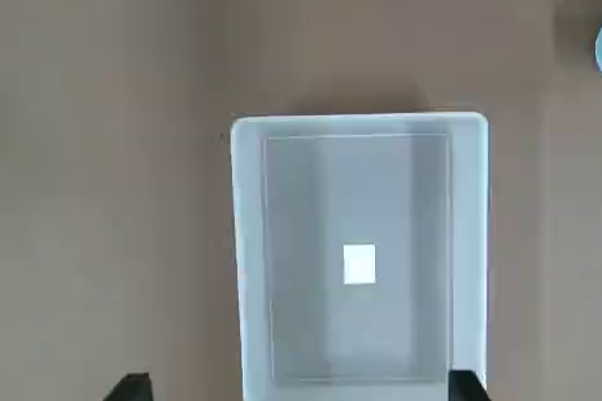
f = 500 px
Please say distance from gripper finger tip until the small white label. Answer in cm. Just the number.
42.3
